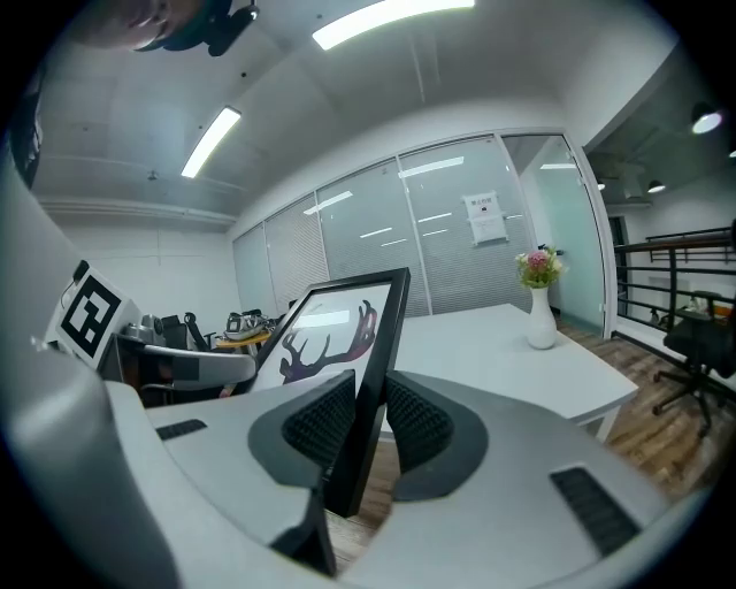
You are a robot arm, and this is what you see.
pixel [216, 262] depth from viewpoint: 2.91 m
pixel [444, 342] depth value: 0.72 m
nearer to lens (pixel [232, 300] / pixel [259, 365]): pixel [259, 365]
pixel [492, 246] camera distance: 1.41 m
